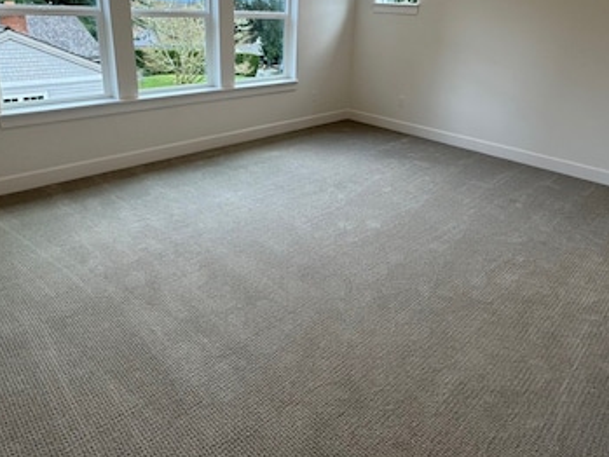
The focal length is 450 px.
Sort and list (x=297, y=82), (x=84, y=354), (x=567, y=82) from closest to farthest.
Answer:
(x=84, y=354), (x=567, y=82), (x=297, y=82)

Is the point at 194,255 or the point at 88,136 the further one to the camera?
the point at 88,136

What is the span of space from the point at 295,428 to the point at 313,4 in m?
4.34

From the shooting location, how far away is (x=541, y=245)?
9.60 feet

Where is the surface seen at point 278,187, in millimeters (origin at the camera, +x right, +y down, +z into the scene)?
(-208, -358, 3610)

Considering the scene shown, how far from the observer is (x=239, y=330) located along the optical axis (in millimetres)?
2134

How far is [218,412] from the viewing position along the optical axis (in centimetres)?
175

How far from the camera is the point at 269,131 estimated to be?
4888 mm

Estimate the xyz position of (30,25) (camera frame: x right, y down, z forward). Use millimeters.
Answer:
(-1938, -1453, 3033)

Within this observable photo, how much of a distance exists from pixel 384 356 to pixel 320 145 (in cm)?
300

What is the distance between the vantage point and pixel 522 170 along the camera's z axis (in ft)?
13.7

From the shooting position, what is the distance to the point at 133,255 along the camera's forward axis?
264 centimetres

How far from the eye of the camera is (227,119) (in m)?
4.47

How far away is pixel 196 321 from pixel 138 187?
173cm

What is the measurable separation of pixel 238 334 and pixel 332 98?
398cm

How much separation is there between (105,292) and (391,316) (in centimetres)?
143

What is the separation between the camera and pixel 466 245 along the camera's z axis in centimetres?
289

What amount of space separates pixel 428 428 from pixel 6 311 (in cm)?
192

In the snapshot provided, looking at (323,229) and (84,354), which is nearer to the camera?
(84,354)

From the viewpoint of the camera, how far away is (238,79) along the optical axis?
448cm

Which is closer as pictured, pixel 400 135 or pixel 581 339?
pixel 581 339

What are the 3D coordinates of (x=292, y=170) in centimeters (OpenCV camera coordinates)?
(-11, -55, 397)

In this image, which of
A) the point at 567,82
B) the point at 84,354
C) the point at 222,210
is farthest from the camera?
the point at 567,82
